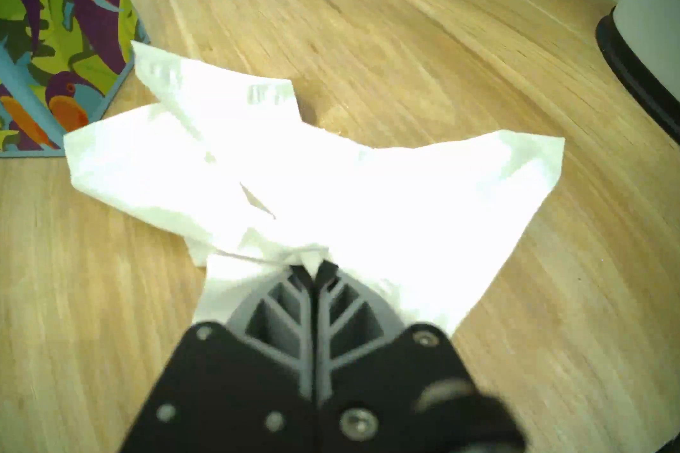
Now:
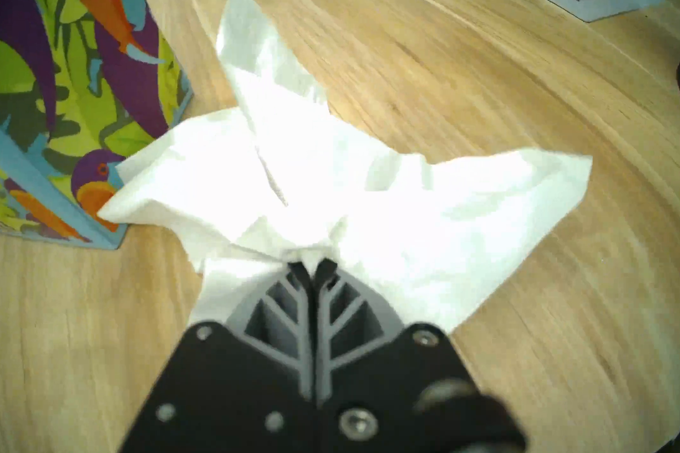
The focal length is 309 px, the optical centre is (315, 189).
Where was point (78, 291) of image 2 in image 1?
[46, 188]
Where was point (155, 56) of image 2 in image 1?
[117, 5]
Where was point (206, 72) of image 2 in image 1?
[162, 25]
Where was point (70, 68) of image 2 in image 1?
[51, 7]
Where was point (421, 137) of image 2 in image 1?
[330, 68]
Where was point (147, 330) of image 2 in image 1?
[97, 208]
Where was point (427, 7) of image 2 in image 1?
out of view
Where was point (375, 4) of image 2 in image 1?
out of view
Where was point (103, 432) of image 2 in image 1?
[54, 288]
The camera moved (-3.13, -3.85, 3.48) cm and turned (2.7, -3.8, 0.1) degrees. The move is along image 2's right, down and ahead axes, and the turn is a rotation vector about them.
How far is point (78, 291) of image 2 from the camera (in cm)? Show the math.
In image 1: (46, 188)
Lens distortion: too large to triangulate
Depth ≈ 12.4 cm
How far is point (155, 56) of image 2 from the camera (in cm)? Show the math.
In image 1: (117, 5)
Lens distortion: too large to triangulate
Depth ≈ 14.9 cm
